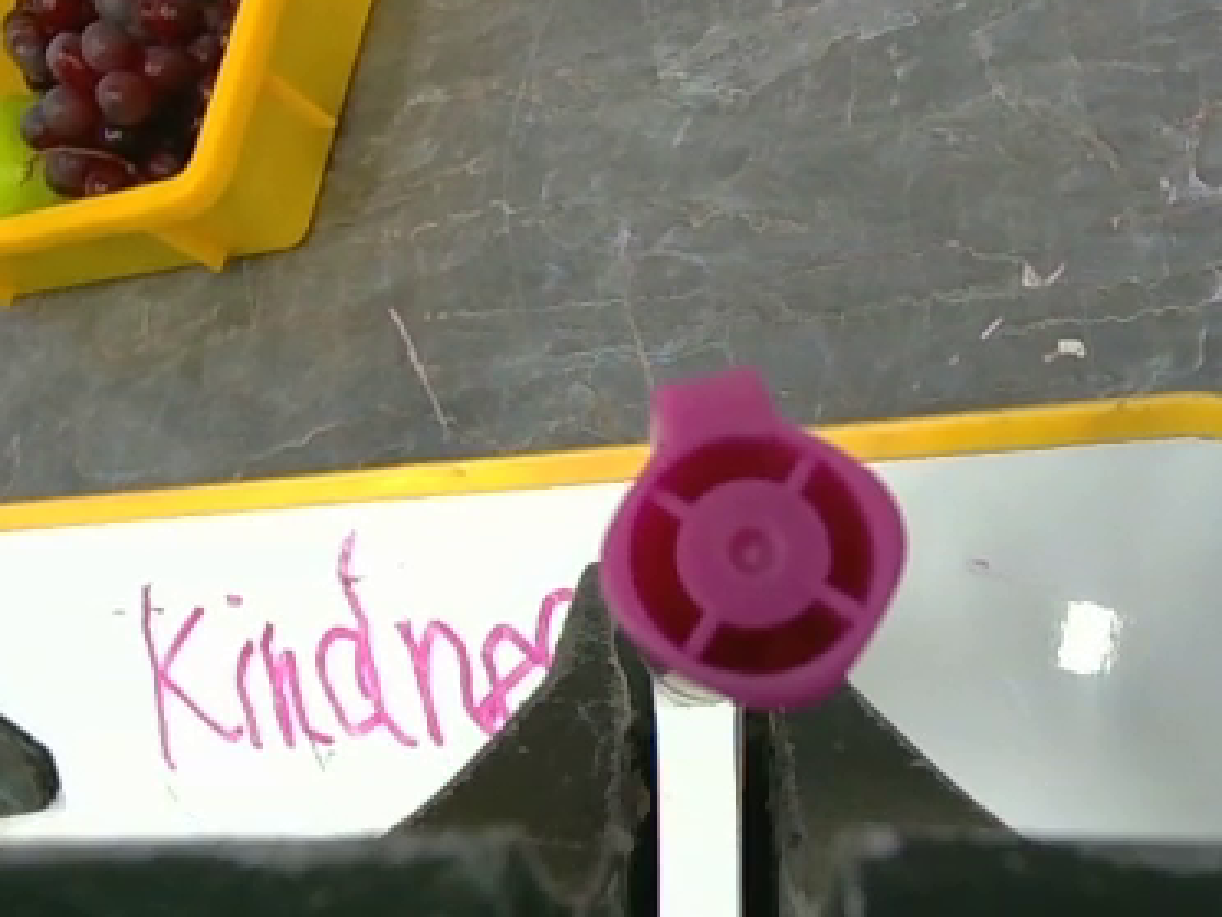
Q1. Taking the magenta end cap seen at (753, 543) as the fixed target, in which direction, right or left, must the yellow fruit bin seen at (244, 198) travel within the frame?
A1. Right

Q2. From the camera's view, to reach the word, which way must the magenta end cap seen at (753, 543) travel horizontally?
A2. Left

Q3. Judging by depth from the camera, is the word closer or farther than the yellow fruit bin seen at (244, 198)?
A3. Closer

